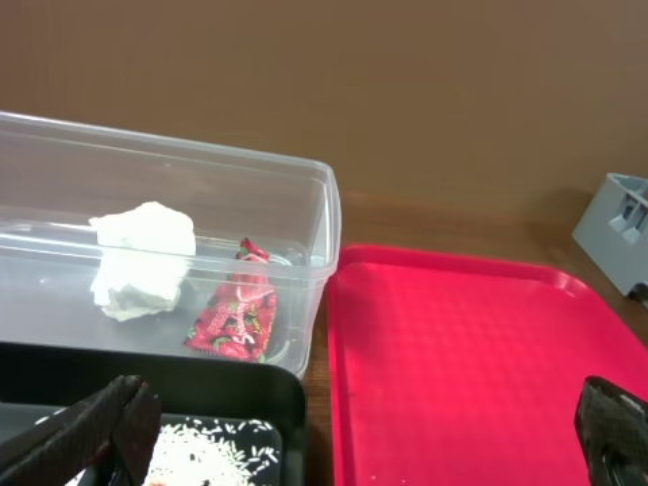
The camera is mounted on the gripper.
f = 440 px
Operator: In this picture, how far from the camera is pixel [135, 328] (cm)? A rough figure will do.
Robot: 34 centimeters
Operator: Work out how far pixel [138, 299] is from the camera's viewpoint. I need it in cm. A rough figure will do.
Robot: 33 centimeters
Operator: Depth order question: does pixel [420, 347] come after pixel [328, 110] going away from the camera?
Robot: No
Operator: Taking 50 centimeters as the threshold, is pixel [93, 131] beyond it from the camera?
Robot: No
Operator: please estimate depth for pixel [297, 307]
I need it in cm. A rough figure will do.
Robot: 29 centimeters
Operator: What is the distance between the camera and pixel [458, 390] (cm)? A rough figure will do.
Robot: 33 centimeters
